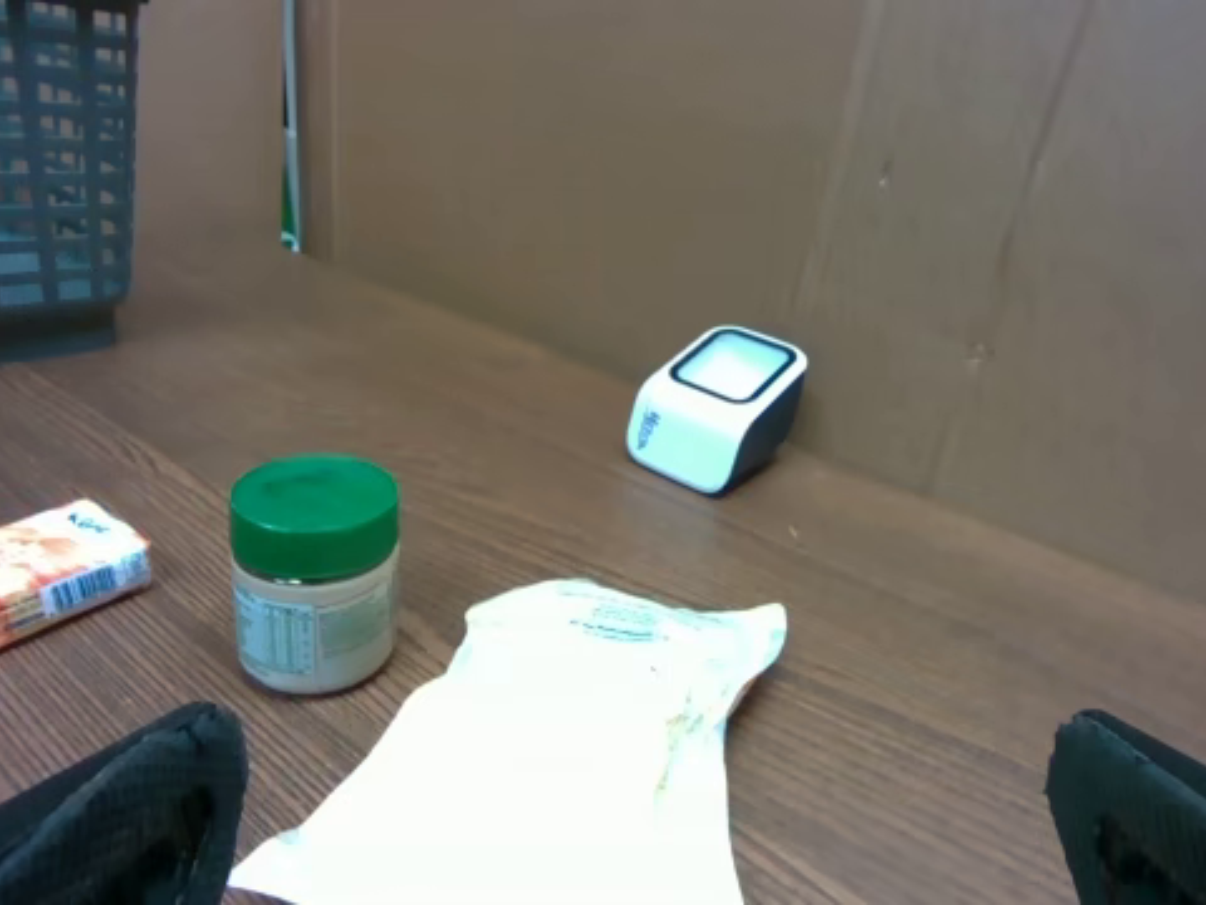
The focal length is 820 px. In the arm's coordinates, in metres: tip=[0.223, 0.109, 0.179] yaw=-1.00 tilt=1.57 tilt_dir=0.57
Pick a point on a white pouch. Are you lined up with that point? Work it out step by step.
White pouch: pixel (536, 793)
Going straight down, the gripper lands: below the picture
Offset right in the picture ≈ -0.018 m
Offset up in the picture ≈ 0.140 m
Picture right, in the arm's axes = (cos(yaw), sin(yaw)) = (cos(-1.00), sin(-1.00)) = (0.540, -0.841)
Picture up, in the arm's axes = (-sin(yaw), cos(yaw)) = (0.841, 0.540)
Move = offset right × picture right + offset up × picture up = -0.018 × (0.540, -0.841) + 0.140 × (0.841, 0.540) = (0.108, 0.091) m
New position = tip + move = (0.223, 0.109) + (0.108, 0.091) = (0.331, 0.200) m
Distance to move = √(0.108² + 0.091²) = 0.141 m
Lined up (within 0.02 m)? 0.141 ≥ 0.02, so no
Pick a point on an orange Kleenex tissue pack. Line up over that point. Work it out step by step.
Orange Kleenex tissue pack: pixel (46, 566)
Going straight down, the gripper lands: below the picture
Offset right in the picture ≈ -0.249 m
Offset up in the picture ≈ 0.229 m
Picture right, in the arm's axes = (cos(yaw), sin(yaw)) = (cos(-1.00), sin(-1.00)) = (0.540, -0.841)
Picture up, in the arm's axes = (-sin(yaw), cos(yaw)) = (0.841, 0.540)
Move = offset right × picture right + offset up × picture up = -0.249 × (0.540, -0.841) + 0.229 × (0.841, 0.540) = (0.058, 0.333) m
New position = tip + move = (0.223, 0.109) + (0.058, 0.333) = (0.281, 0.442) m
Distance to move = √(0.058² + 0.333²) = 0.338 m
Lined up before moving (within 0.02 m)? 0.338 ≥ 0.02, so no
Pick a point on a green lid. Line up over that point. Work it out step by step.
Green lid: pixel (312, 501)
Going straight down, the gripper lands: below the picture
Offset right in the picture ≈ -0.127 m
Offset up in the picture ≈ 0.217 m
Picture right, in the arm's axes = (cos(yaw), sin(yaw)) = (cos(-1.00), sin(-1.00)) = (0.540, -0.841)
Picture up, in the arm's axes = (-sin(yaw), cos(yaw)) = (0.841, 0.540)
Move = offset right × picture right + offset up × picture up = -0.127 × (0.540, -0.841) + 0.217 × (0.841, 0.540) = (0.114, 0.224) m
New position = tip + move = (0.223, 0.109) + (0.114, 0.224) = (0.337, 0.333) m
Distance to move = √(0.114² + 0.224²) = 0.251 m
Lined up before moving (within 0.02 m)? 0.251 ≥ 0.02, so no
